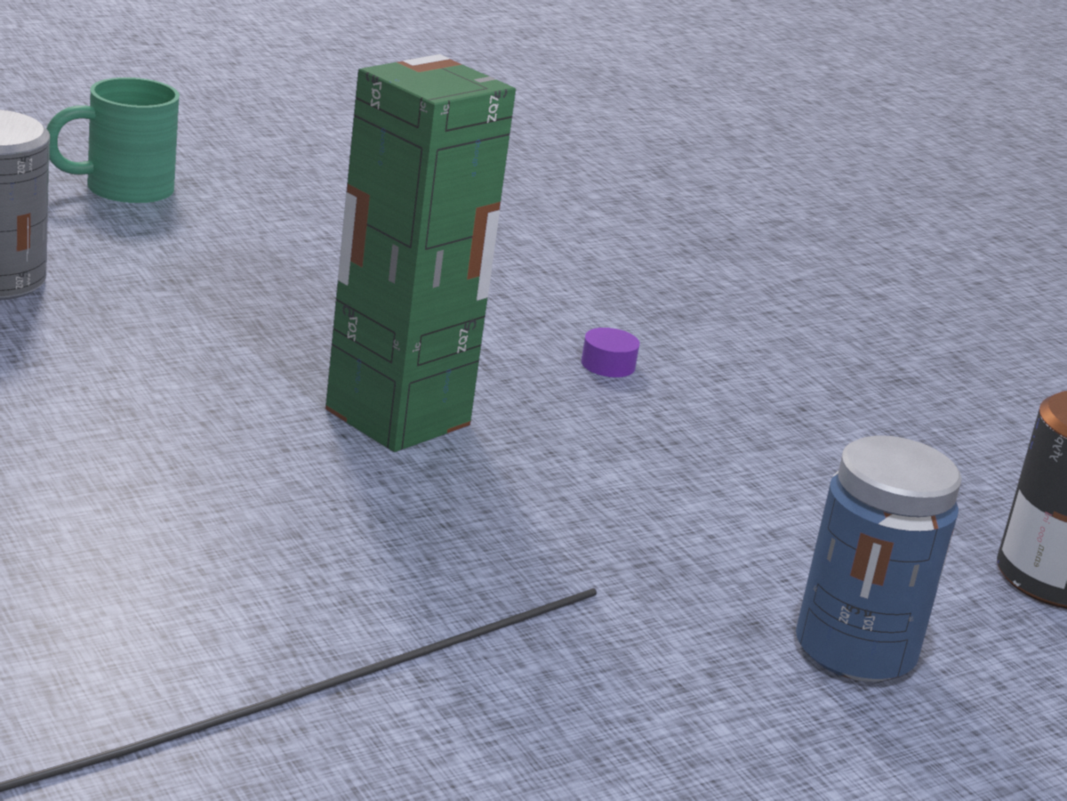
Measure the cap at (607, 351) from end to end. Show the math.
Physical size ≈ 3.7 cm
Opposite edges: (583, 347), (637, 357)
Size in pixels = sqrt((637 - 583)^2 + (357 - 347)^2) = 55 px
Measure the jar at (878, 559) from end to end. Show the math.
Physical size ≈ 12.9 cm
Opposite edges: (849, 677), (908, 440)
Size in pixels = sqrt((908 - 849)^2 + (677 - 440)^2) = 244 px
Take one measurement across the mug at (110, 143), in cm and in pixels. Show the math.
Physical size ≈ 9.6 cm
Opposite edges: (108, 198), (114, 77)
Size in pixels = sqrt((114 - 108)^2 + (198 - 77)^2) = 121 px
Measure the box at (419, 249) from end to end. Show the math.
Physical size ≈ 23.8 cm
Opposite edges: (400, 449), (439, 54)
Size in pixels = sqrt((439 - 400)^2 + (449 - 54)^2) = 397 px
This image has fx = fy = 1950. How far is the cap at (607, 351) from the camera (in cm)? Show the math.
Distance = focal length * physical size / size in pixels = 1950 * 3.7 / 55 = 131.2 cm
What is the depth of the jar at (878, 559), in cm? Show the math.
Distance = focal length * physical size / size in pixels = 1950 * 12.9 / 244 = 103.1 cm
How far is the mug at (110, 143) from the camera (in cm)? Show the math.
Distance = focal length * physical size / size in pixels = 1950 * 9.6 / 121 = 154.7 cm
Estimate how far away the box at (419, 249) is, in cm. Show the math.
Distance = focal length * physical size / size in pixels = 1950 * 23.8 / 397 = 116.9 cm
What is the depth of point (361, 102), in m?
1.128
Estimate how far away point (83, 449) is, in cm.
114.2
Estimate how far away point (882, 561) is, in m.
0.997
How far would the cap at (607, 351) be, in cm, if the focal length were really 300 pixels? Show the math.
Distance = focal length * physical size / size in pixels = 300 * 3.7 / 55 = 20.2 cm
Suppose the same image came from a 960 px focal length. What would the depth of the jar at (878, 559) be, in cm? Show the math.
Distance = focal length * physical size / size in pixels = 960 * 12.9 / 244 = 50.8 cm
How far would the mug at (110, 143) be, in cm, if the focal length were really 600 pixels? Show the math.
Distance = focal length * physical size / size in pixels = 600 * 9.6 / 121 = 47.6 cm
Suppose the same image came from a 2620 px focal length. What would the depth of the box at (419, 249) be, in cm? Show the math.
Distance = focal length * physical size / size in pixels = 2620 * 23.8 / 397 = 157.1 cm
